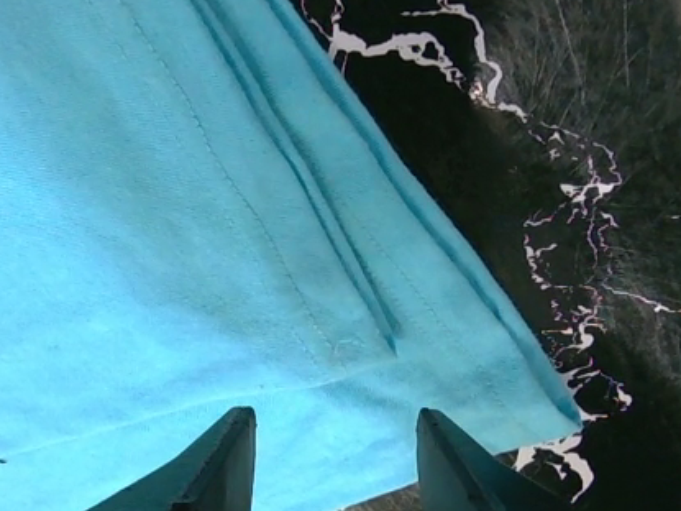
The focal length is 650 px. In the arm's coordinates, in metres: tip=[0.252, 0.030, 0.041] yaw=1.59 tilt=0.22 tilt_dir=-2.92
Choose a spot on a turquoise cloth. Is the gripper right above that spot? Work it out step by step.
Turquoise cloth: pixel (114, 214)
Going straight down, the gripper lands at: (339, 351)
Offset right in the picture ≈ -0.053 m
Offset up in the picture ≈ 0.038 m
Picture right, in the arm's axes = (cos(yaw), sin(yaw)) = (cos(1.59), sin(1.59)) = (-0.019, 1.000)
Picture up, in the arm's axes = (-sin(yaw), cos(yaw)) = (-1.000, -0.019)
Move = offset right * picture right + offset up * picture up = -0.053 * (-0.019, 1.000) + 0.038 * (-1.000, -0.019) = (-0.037, -0.054) m
New position = tip + move = (0.252, 0.030) + (-0.037, -0.054) = (0.215, -0.024) m
Distance to move = sqrt((-0.037)^2 + (-0.054)^2) = 0.065 m
Lined up (within 0.02 m)? 0.065 >= 0.02, so no
